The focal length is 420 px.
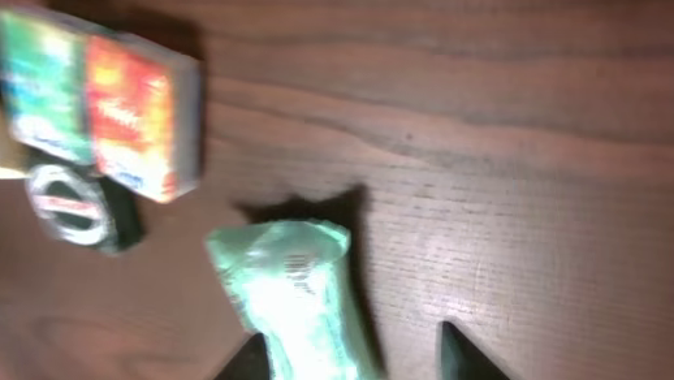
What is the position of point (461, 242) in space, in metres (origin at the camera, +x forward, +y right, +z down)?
(0.196, 0.058, 0.025)

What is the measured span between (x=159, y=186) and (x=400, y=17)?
14.1cm

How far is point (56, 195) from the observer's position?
0.26 meters

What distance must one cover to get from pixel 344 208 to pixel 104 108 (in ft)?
0.42

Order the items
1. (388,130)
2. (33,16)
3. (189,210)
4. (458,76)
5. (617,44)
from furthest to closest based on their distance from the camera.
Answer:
(189,210)
(33,16)
(388,130)
(458,76)
(617,44)

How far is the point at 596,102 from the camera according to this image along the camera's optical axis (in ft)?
0.50

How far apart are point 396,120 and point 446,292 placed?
9.1cm

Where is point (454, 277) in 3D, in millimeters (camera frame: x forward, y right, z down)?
(206, 58, 43)

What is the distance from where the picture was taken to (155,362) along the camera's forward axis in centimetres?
35.2

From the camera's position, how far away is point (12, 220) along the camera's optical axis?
0.34 meters

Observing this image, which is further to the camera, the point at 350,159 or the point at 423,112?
the point at 350,159

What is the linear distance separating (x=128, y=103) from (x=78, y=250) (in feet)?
0.59

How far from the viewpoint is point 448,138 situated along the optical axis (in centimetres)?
17.8

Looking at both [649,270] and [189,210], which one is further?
[189,210]

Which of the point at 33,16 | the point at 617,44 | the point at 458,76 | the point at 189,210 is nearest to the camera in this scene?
the point at 617,44

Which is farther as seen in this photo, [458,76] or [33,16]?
[33,16]

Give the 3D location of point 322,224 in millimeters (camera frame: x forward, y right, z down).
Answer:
(212, -7, 17)

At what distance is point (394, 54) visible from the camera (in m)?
0.17

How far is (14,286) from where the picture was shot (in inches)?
15.41

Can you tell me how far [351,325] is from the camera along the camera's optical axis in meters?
0.22

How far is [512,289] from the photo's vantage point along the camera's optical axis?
0.20 m

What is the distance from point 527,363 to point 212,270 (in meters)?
0.19

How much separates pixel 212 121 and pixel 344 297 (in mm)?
113
